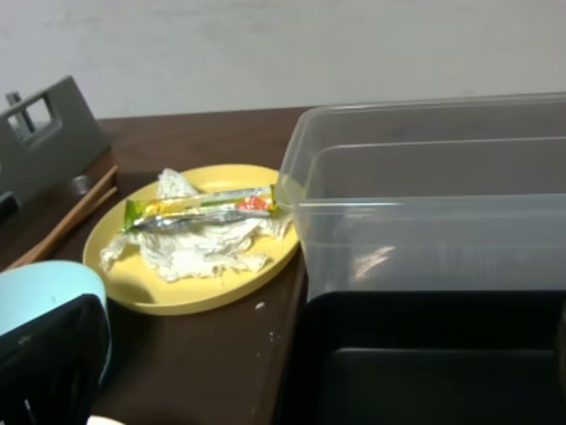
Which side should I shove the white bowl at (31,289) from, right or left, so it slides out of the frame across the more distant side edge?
Left.
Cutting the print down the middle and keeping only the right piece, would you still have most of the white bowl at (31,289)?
No.
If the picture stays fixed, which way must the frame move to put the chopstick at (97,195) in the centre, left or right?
Left.
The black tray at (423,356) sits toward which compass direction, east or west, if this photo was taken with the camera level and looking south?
West.
